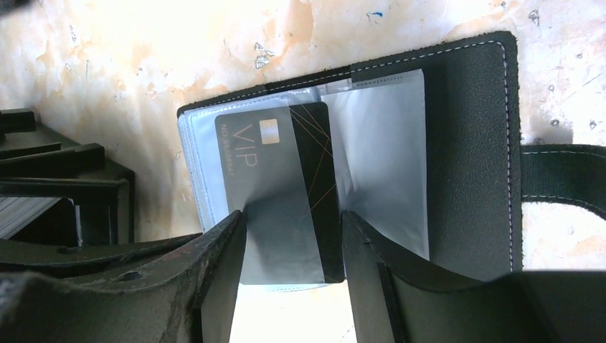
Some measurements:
Q1. I want to know how far the spot at pixel (262, 186) is from the camera.
A1. 0.150 meters

Q2. Given the spot at pixel (391, 118) and the spot at pixel (213, 259), return the one closer to the camera.
A2. The spot at pixel (213, 259)

Q3. Distance from the spot at pixel (387, 206) to the spot at pixel (262, 186)?
A3. 0.059 meters

Q4. Looking at this photo, what's the depth of the spot at pixel (559, 75)?
A4. 0.105 meters

Q5. What's the camera depth reading for the spot at pixel (387, 206)?
A5. 0.137 meters

Q6. Camera-to-spot at pixel (437, 199) range?
A6. 0.129 meters

